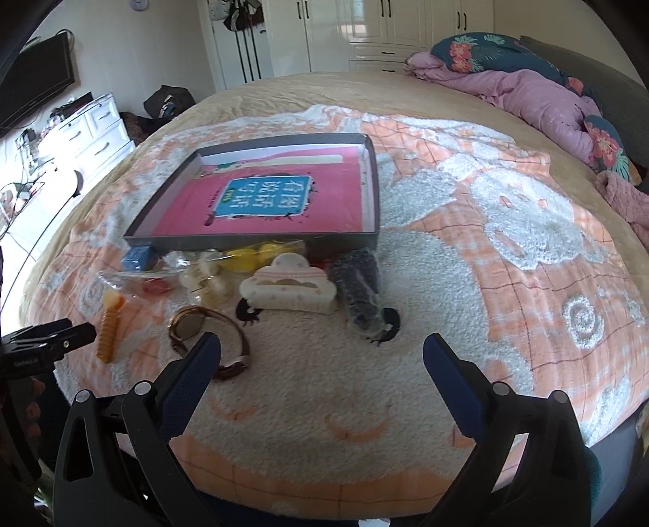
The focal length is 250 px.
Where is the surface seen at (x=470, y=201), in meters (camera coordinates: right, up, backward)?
(0.194, 0.086, -0.277)

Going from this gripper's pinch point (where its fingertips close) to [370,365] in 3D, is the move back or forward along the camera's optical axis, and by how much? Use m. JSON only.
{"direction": "forward", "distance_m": 0.035}

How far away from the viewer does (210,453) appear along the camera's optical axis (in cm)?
12.9

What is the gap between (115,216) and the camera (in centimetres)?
33.5

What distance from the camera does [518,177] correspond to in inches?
11.27

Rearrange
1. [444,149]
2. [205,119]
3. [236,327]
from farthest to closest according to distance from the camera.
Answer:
[205,119]
[444,149]
[236,327]

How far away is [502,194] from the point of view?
284mm

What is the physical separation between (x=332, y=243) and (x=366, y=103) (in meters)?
0.62

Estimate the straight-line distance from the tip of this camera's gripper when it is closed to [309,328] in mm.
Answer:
63

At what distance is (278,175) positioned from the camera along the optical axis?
1.111 feet

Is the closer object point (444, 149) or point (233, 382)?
point (233, 382)

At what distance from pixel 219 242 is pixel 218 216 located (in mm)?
87

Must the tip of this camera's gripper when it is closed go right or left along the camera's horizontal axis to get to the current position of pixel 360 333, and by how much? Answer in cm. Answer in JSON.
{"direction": "right", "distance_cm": 2.7}

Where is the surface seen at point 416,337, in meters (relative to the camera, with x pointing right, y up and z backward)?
(0.072, -0.053, -0.176)

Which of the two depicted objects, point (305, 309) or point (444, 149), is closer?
point (305, 309)

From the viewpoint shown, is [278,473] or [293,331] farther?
[293,331]

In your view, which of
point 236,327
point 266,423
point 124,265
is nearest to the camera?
point 266,423

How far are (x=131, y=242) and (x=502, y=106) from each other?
1.34 m

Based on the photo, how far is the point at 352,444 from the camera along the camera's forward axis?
0.13 metres

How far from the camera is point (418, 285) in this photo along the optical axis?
20.4 centimetres

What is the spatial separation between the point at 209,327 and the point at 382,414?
154 mm

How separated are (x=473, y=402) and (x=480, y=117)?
874 millimetres

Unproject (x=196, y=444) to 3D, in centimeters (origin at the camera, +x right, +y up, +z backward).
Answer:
(-9.4, -13.3, -13.3)

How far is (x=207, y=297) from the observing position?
0.20 metres

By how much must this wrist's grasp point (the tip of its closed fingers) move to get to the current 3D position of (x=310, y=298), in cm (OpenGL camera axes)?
(-1.0, 1.3, -5.9)

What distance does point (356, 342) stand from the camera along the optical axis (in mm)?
179

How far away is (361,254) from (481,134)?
1.660ft
